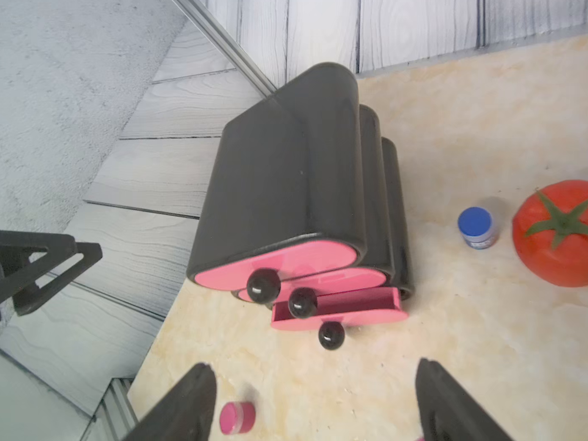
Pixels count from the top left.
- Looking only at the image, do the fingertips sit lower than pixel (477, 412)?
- no
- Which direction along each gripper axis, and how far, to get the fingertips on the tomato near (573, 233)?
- right: 0.190 m / down: 0.025 m / forward: 0.120 m
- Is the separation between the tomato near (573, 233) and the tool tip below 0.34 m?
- yes
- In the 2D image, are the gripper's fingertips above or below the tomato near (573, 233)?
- below
